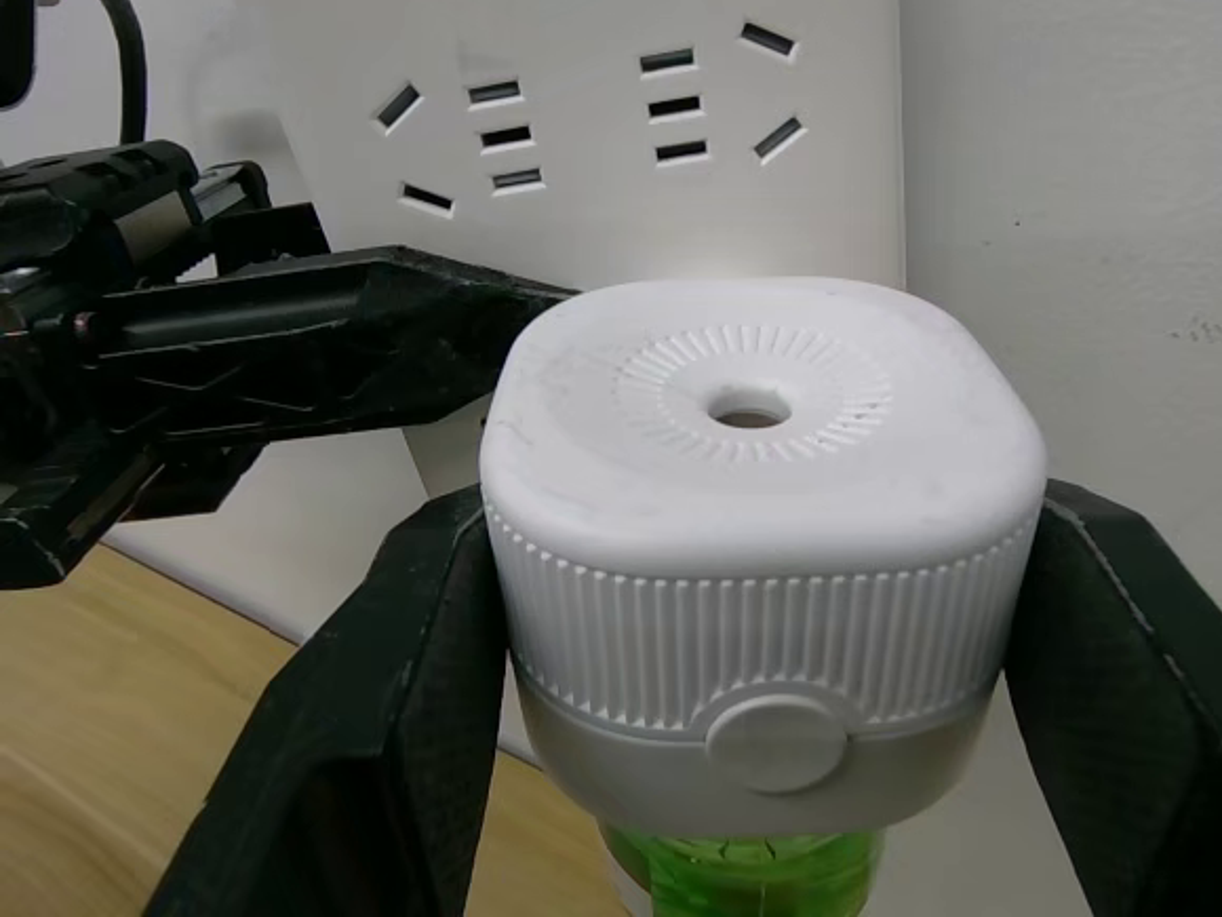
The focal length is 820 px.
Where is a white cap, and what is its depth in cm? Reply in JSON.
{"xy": [761, 616], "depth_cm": 7.1}
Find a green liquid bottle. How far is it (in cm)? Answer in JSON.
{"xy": [784, 875], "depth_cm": 9.7}
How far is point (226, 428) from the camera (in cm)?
13.8
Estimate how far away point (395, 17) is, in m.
0.116
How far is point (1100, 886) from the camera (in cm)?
6.9
